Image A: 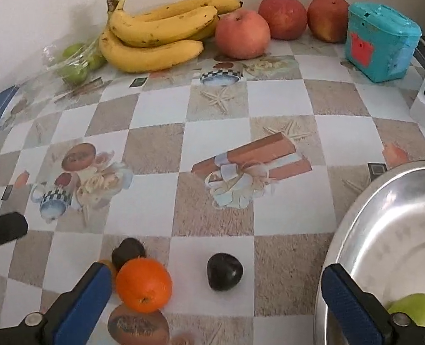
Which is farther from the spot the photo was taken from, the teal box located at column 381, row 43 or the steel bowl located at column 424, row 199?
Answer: I think the teal box.
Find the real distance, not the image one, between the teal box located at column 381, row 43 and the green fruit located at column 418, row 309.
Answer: Somewhere around 26.6 centimetres.
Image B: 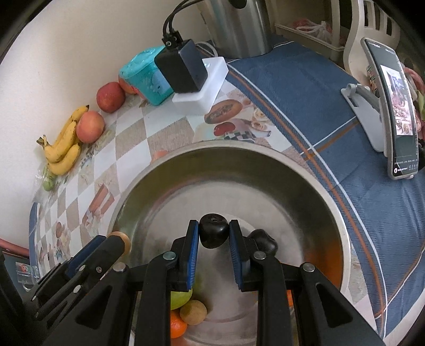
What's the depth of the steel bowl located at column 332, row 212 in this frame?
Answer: Roughly 9.3 centimetres.
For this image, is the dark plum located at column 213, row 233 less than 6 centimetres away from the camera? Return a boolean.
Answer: false
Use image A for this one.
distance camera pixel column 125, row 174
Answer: Approximately 24.4 centimetres.
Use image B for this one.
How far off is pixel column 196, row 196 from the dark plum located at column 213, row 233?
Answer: Estimated: 6.0 centimetres.
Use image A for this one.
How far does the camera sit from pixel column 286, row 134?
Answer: Roughly 23.4 centimetres from the viewpoint.
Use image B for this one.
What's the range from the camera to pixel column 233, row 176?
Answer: Its depth is about 15.5 centimetres.
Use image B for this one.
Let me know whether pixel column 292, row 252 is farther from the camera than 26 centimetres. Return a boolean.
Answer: false
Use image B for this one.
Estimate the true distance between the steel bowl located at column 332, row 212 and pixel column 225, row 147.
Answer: Roughly 10.4 centimetres.
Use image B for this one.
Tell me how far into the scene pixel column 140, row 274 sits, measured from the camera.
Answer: Its depth is about 6.8 centimetres.
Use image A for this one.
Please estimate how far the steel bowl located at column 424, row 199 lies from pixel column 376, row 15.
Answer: It's about 20.7 centimetres.
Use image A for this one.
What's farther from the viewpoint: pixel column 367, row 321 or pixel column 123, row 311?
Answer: Farther: pixel column 123, row 311
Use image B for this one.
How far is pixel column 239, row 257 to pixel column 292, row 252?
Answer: ~7.2 centimetres
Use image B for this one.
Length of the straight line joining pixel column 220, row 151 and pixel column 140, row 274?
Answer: About 11.6 centimetres, straight-line.
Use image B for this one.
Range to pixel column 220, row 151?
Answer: 14.5 centimetres.
